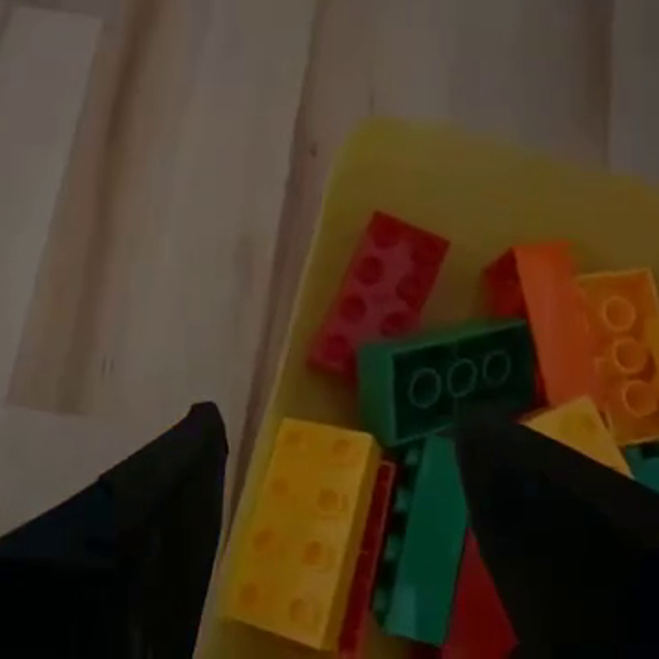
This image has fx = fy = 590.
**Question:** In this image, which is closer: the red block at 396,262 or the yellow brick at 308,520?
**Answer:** The yellow brick.

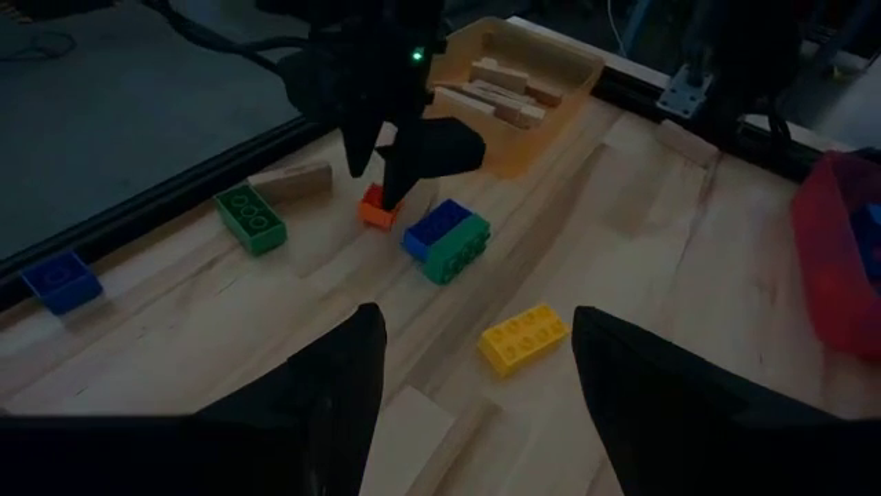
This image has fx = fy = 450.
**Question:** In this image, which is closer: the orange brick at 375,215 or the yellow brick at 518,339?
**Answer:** The yellow brick.

